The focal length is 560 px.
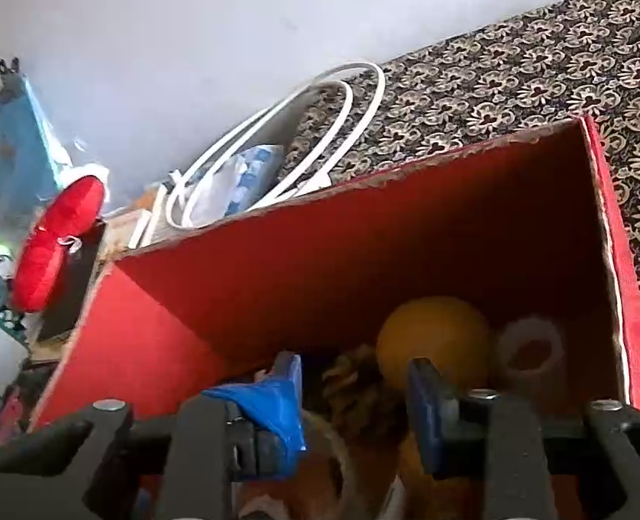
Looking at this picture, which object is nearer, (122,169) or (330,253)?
(330,253)

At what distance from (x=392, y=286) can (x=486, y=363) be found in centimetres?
6.8

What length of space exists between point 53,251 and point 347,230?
534 mm

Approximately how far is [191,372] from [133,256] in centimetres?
9.6

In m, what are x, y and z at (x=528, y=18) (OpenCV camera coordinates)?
(0.205, -0.239, 0.506)

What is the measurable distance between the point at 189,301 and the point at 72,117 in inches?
23.02

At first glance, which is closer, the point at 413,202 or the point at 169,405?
the point at 413,202

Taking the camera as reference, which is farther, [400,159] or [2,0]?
[2,0]

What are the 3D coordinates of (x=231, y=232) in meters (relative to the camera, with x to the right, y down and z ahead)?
(-0.047, -0.014, 0.303)

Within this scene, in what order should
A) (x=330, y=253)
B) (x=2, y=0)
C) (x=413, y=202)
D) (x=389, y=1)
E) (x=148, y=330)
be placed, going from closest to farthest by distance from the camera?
(x=413, y=202) < (x=330, y=253) < (x=148, y=330) < (x=389, y=1) < (x=2, y=0)

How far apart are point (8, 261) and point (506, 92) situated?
2.644ft

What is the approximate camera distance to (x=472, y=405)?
0.319 feet

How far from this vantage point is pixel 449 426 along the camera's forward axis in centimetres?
9.6

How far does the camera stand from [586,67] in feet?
1.358

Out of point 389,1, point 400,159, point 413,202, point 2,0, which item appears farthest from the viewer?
point 2,0

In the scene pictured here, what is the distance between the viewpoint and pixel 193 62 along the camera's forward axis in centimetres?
68.6

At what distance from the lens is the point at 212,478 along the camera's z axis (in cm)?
7.0

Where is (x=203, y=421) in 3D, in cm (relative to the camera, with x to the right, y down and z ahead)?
(-1.8, 2.5, 8.6)

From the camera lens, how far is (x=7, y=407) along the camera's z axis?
2.057 feet

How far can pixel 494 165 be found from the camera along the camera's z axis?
22.7 centimetres

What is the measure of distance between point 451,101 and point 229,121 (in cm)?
35.3

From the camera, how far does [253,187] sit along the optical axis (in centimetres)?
62.5

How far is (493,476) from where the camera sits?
0.069m
